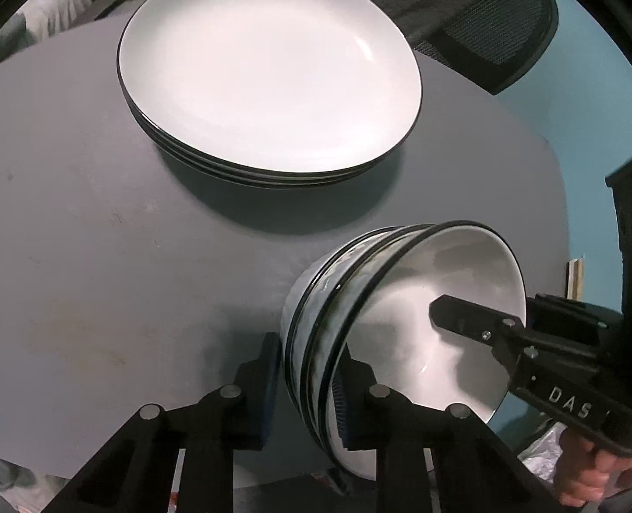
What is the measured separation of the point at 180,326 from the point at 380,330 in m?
0.11

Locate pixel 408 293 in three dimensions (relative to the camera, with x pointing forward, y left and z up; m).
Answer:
(0.151, -0.055, -0.021)

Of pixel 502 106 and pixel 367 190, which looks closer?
pixel 367 190

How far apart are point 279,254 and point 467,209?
162 millimetres

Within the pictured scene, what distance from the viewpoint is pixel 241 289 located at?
138 millimetres

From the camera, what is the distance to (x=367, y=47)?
0.14 meters

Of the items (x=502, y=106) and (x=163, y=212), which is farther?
(x=502, y=106)

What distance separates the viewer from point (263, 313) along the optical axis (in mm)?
142

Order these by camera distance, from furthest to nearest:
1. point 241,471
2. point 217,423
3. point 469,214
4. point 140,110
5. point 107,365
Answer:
point 469,214
point 241,471
point 107,365
point 140,110
point 217,423

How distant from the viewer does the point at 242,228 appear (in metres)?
0.14

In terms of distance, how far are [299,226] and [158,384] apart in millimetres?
121

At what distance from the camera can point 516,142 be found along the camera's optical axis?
0.798ft

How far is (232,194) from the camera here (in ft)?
0.44

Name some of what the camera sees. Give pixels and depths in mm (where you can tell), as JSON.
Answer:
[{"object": "black mesh chair", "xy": [501, 20]}, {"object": "round grey table", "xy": [85, 261], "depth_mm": 105}]

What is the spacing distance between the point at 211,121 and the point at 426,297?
0.15 m

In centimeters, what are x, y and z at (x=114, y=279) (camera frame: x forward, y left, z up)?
(11.2, 10.5, -1.1)

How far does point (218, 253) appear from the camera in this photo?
13.3 centimetres

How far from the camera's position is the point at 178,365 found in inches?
4.91
